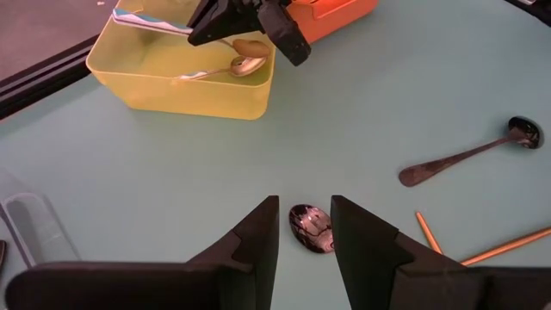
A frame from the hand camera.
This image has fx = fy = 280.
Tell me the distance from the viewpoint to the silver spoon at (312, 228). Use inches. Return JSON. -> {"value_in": 10.0}
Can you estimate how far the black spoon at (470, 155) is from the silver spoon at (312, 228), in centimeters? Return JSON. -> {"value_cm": 20.8}
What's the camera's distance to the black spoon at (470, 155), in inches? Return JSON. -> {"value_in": 12.3}
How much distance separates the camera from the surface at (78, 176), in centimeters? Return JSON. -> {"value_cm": 28.6}
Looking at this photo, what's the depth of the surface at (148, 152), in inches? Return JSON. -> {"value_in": 11.9}
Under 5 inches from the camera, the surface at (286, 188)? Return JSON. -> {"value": false}
